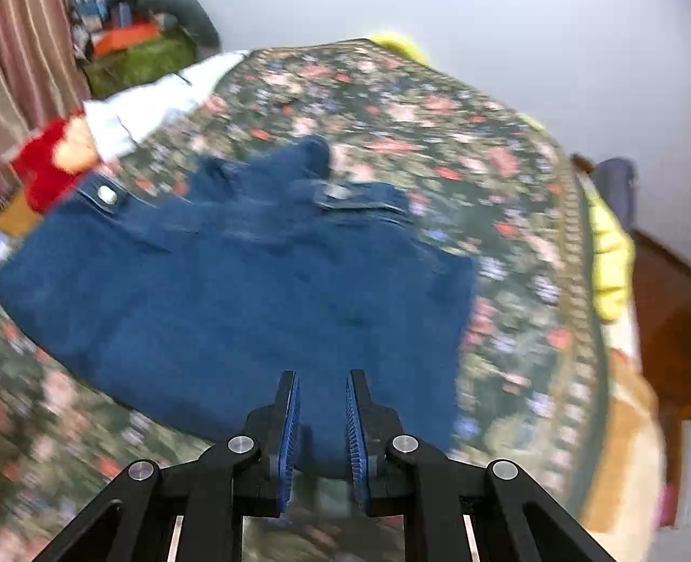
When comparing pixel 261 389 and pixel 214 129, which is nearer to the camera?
pixel 261 389

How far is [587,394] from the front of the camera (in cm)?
20.6

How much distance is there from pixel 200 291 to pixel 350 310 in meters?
0.148

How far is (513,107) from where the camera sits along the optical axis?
1158 millimetres

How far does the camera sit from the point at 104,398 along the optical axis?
0.231m

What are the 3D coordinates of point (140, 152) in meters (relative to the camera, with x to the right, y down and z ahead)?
(-0.313, -0.204, 0.412)

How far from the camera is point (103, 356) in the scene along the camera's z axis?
0.792ft

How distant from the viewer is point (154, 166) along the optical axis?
1.335 ft

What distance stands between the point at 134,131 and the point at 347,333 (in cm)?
58.0

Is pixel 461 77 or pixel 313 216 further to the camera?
pixel 461 77

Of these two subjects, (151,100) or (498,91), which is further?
(498,91)

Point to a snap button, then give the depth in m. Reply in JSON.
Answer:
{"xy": [107, 195], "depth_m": 0.330}

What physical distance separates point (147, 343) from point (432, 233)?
286 millimetres

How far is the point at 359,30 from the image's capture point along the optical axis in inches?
44.29

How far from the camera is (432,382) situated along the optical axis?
0.730 ft

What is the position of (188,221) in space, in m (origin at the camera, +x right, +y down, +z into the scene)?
(-0.177, -0.069, 0.341)

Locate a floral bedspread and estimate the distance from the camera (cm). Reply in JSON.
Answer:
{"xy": [509, 156], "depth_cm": 41.8}

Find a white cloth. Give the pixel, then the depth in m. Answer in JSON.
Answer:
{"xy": [142, 110], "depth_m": 0.521}

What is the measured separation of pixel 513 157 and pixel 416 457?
478 mm

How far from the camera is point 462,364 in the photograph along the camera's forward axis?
0.244 metres

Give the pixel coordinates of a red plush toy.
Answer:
(45, 167)

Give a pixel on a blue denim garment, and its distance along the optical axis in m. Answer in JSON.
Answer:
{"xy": [234, 296], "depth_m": 0.289}
